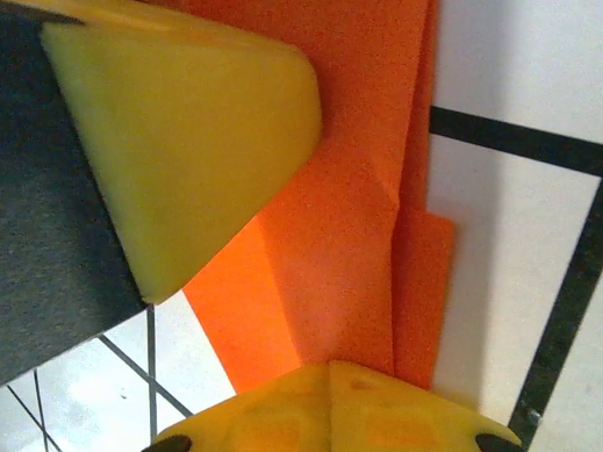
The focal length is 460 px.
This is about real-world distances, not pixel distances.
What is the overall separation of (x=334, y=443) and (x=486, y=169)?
1.70 inches

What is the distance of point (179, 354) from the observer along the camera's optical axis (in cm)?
13.4

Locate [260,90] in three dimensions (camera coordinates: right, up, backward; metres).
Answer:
(-0.006, 0.019, -0.063)

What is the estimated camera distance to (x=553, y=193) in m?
0.059

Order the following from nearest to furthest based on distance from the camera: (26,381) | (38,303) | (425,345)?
(38,303)
(425,345)
(26,381)

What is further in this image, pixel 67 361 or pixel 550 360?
pixel 67 361

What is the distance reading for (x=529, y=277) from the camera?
6.4 cm

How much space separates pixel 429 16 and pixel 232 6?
0.127 ft

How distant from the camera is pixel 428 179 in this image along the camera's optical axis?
0.230ft

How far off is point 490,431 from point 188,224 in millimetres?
50

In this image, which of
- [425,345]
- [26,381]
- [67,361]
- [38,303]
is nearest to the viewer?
[38,303]

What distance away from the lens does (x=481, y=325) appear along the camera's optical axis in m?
0.071

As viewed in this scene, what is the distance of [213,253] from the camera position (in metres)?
0.063

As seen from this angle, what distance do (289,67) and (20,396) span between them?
0.896 feet

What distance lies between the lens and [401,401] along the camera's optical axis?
0.238 feet

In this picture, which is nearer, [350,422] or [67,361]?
[350,422]

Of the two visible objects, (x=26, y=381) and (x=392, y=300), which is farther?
(x=26, y=381)

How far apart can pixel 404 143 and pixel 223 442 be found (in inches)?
1.99

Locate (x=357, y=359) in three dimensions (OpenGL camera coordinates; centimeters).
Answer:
(1.0, -2.5, -8.5)

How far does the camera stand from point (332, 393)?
0.248 ft

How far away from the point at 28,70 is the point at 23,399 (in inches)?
10.50

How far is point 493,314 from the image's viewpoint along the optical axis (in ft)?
0.226

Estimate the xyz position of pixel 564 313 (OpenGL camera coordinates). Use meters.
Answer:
(0.036, -0.012, -0.062)
